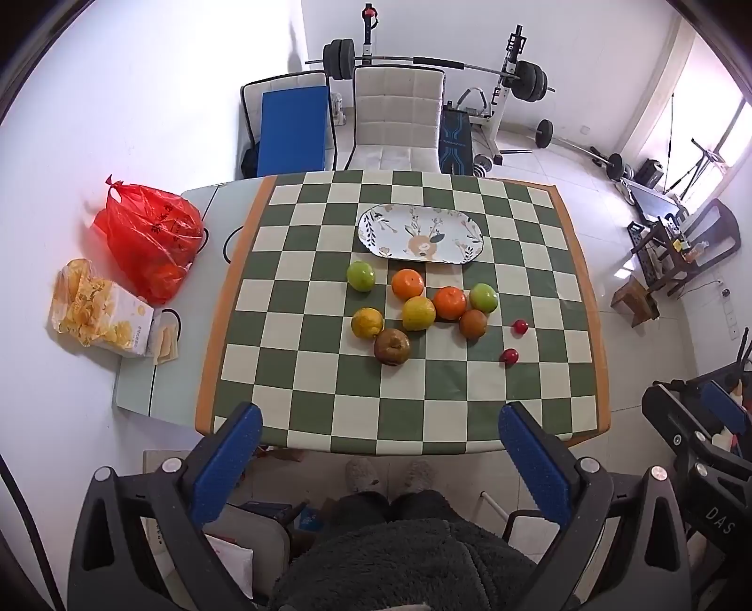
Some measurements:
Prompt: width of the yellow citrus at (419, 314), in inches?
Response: Just about 2.4 in.

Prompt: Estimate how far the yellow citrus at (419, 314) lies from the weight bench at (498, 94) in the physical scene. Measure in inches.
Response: The distance is about 82.0 in.

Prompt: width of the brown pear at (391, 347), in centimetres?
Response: My estimate is 6.3 cm.

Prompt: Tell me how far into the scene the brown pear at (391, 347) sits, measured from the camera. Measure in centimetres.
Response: It's about 48.5 cm away.

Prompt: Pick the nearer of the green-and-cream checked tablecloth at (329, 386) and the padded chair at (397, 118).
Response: It looks like the green-and-cream checked tablecloth is nearer.

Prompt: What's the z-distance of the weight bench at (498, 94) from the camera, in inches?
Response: 58.5 in, roughly.

